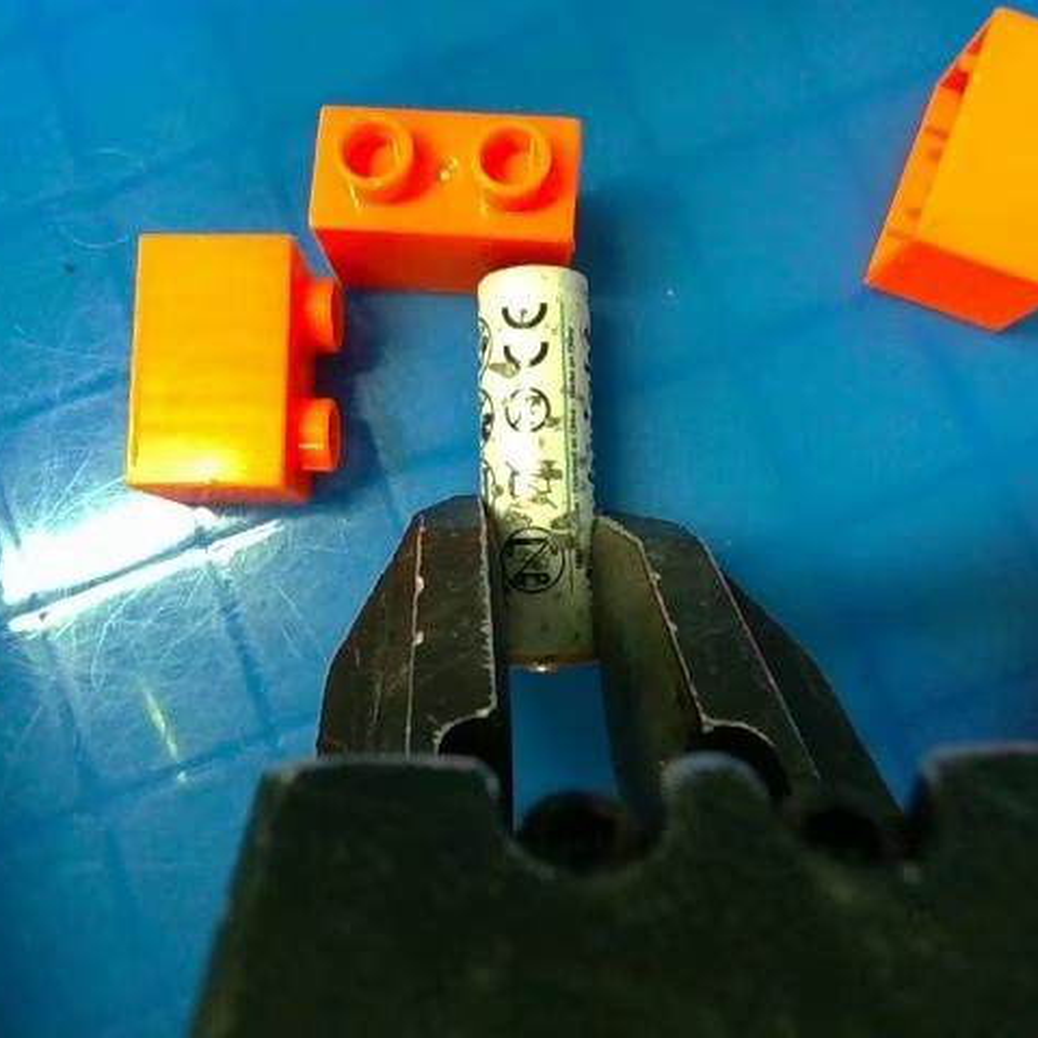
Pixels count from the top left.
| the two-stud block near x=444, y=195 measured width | 2.2 cm. |
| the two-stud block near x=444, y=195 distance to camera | 9.7 cm. |
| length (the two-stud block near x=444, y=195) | 3.0 cm. |
